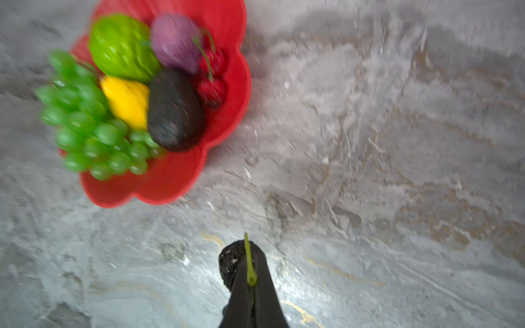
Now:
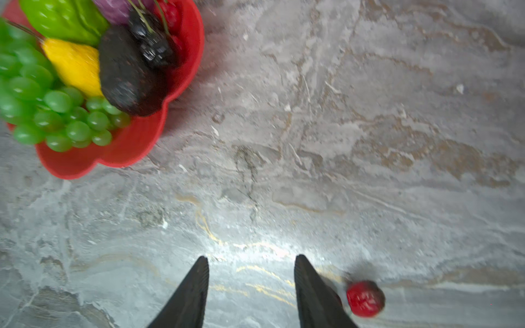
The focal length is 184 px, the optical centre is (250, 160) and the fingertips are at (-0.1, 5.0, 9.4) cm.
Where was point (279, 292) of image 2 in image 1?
out of view
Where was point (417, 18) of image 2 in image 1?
[476, 85]
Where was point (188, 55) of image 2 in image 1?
[231, 100]
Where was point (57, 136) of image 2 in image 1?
[100, 165]
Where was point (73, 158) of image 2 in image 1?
[110, 185]
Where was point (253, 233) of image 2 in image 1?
[278, 289]
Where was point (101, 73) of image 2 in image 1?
[148, 111]
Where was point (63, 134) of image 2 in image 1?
[106, 163]
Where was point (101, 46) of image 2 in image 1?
[152, 85]
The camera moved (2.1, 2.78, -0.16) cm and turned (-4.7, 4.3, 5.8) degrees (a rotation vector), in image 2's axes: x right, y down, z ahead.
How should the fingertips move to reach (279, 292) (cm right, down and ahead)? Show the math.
In image 1: out of view, so can't triangulate
Depth ≈ 18.3 cm
Right of the camera ≈ 2.9 cm
Down from the camera ≈ 12.3 cm
From the fingertips = (right, down, depth) − fingertips = (2.9, 12.3, 18.3) − (-0.1, 5.0, 9.4) = (3.0, 7.3, 8.9) cm
Between the fingers? no
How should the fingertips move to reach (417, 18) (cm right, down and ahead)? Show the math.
In image 1: (476, 85)
Lens distortion: small, but non-square pixels can throw off triangulation
Depth ≈ 16.1 cm
Right of the camera ≈ 14.8 cm
Down from the camera ≈ -11.6 cm
From the fingertips = (right, down, depth) − fingertips = (14.8, -11.6, 16.1) − (-0.1, 5.0, 9.4) = (14.9, -16.6, 6.7) cm
Between the fingers? no
